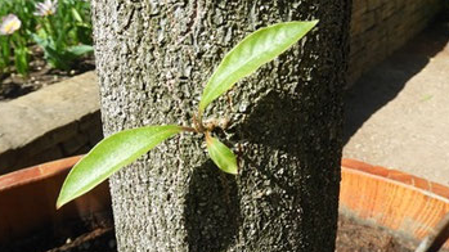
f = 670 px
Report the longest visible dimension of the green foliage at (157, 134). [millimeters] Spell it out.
two hundred sixteen millimetres
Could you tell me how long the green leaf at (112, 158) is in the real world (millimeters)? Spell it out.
ninety-six millimetres
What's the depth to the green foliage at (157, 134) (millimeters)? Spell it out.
four hundred sixty-four millimetres
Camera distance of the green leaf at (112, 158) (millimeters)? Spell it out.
four hundred fifty-nine millimetres
